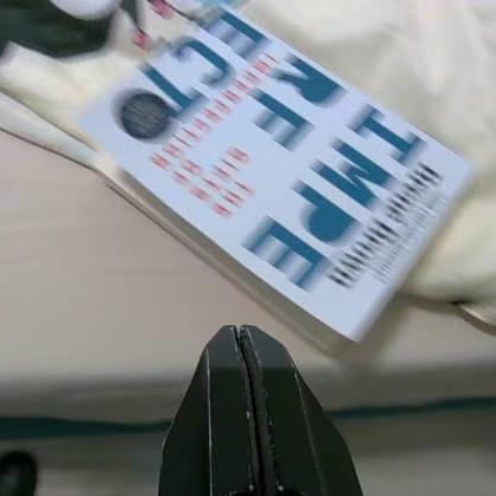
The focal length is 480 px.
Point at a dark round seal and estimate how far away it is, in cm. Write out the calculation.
Position in the image: (145, 112)
Opposite edges: (119, 115), (170, 115)
Size in pixels = 170 - 119 = 51 px
Actual size ≈ 3.5 cm
Depth = focal length · actual size / size in pixels = 480 · 3.5 / 51 = 32.9 cm
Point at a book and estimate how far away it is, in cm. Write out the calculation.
Position in the image: (266, 162)
Opposite edges: (136, 73), (412, 266)
Size in pixels = √((412 - 136)² + (266 - 73)²) = 337 px
Actual size ≈ 22.9 cm
Depth = focal length · actual size / size in pixels = 480 · 22.9 / 337 = 32.6 cm
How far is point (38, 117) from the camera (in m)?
0.395
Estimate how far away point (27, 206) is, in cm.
37.4
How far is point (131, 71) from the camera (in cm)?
36.8
